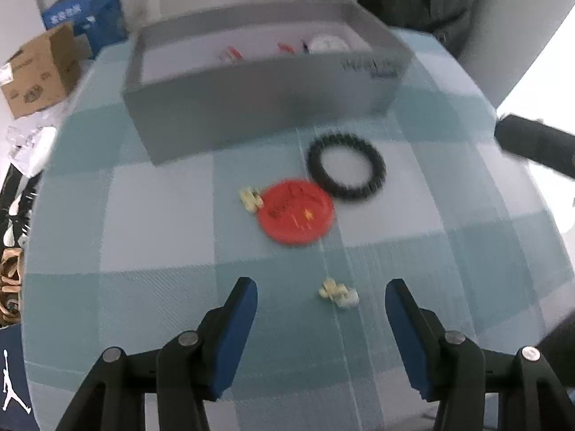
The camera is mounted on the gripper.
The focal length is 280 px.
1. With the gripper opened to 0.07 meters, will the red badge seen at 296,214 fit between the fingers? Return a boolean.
True
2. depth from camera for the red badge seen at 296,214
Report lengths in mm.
149
